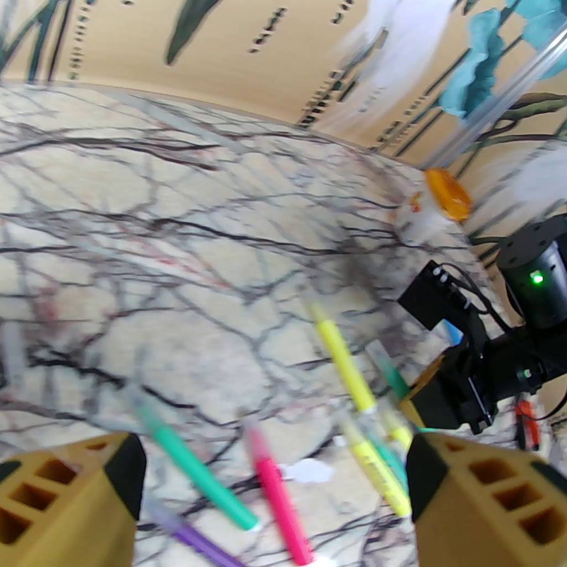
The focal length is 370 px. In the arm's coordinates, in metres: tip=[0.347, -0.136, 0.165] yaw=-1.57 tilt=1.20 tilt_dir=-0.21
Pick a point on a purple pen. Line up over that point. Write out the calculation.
Purple pen: pixel (165, 518)
Going straight down, the gripper lands at: (142, 478)
Offset right in the image ≈ 0.014 m
Offset up in the image ≈ -0.026 m
Image right, in the arm's axes = (cos(yaw), sin(yaw)) = (cos(-1.57), sin(-1.57)) = (0.001, -1.000)
Image up, in the arm's axes = (-sin(yaw), cos(yaw)) = (1.000, 0.001)
Move = offset right * image right + offset up * image up = 0.014 * (0.001, -1.000) + (-0.026) * (1.000, 0.001) = (-0.026, -0.014) m
Goal = tip + move = (0.347, -0.136) + (-0.026, -0.014) = (0.321, -0.150) m
Distance to move = sqrt((-0.026)^2 + (-0.014)^2) = 0.030 m
Lined up to begin with (within 0.02 m)? 0.030 >= 0.02, so no
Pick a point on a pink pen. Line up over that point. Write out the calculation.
Pink pen: pixel (266, 469)
Going straight down, the gripper lands at: (142, 478)
Offset right in the image ≈ 0.085 m
Offset up in the image ≈ 0.015 m
Image right, in the arm's axes = (cos(yaw), sin(yaw)) = (cos(-1.57), sin(-1.57)) = (0.001, -1.000)
Image up, in the arm's axes = (-sin(yaw), cos(yaw)) = (1.000, 0.001)
Move = offset right * image right + offset up * image up = 0.085 * (0.001, -1.000) + 0.015 * (1.000, 0.001) = (0.015, -0.085) m
Goal = tip + move = (0.347, -0.136) + (0.015, -0.085) = (0.362, -0.221) m
Distance to move = sqrt(0.015^2 + (-0.085)^2) = 0.086 m
Lined up to begin with (within 0.02 m)? 0.086 >= 0.02, so no
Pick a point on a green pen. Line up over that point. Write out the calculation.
Green pen: pixel (161, 432)
Going straight down, the gripper lands at: (142, 478)
Offset right in the image ≈ 0.008 m
Offset up in the image ≈ 0.033 m
Image right, in the arm's axes = (cos(yaw), sin(yaw)) = (cos(-1.57), sin(-1.57)) = (0.001, -1.000)
Image up, in the arm's axes = (-sin(yaw), cos(yaw)) = (1.000, 0.001)
Move = offset right * image right + offset up * image up = 0.008 * (0.001, -1.000) + 0.033 * (1.000, 0.001) = (0.033, -0.008) m
Goal = tip + move = (0.347, -0.136) + (0.033, -0.008) = (0.380, -0.144) m
Distance to move = sqrt(0.033^2 + (-0.008)^2) = 0.034 m
Lined up to begin with (within 0.02 m)? 0.034 >= 0.02, so no
